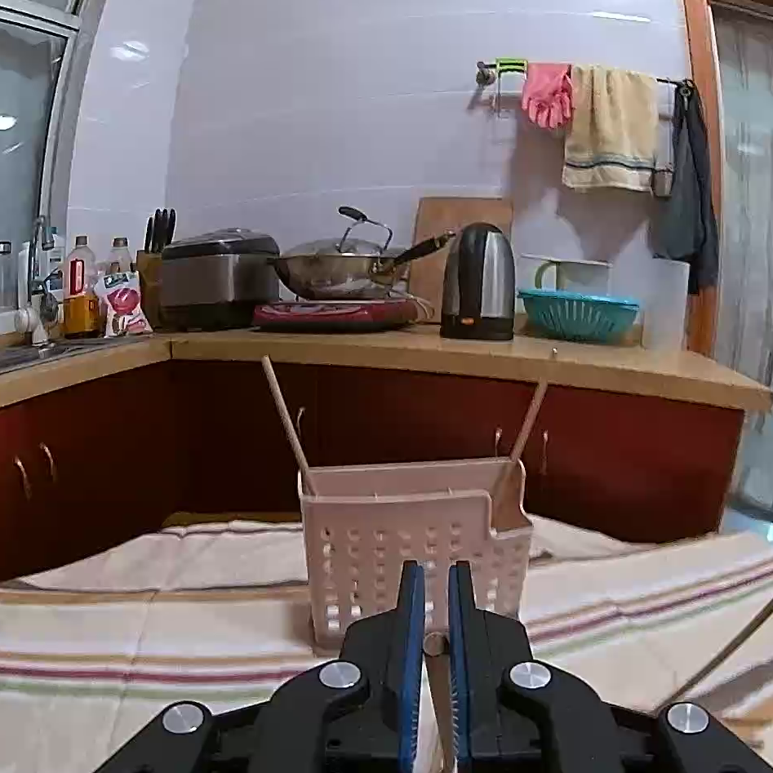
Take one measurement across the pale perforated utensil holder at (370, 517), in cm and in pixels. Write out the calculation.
Real size ~ 17.6 cm
Opposite edges: (307, 559), (530, 537)
Size in pixels = sqrt((530 - 307)**2 + (559 - 537)**2) = 224 px
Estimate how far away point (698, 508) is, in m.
0.785
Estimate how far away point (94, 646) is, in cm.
34.7
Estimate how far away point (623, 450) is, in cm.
78.5
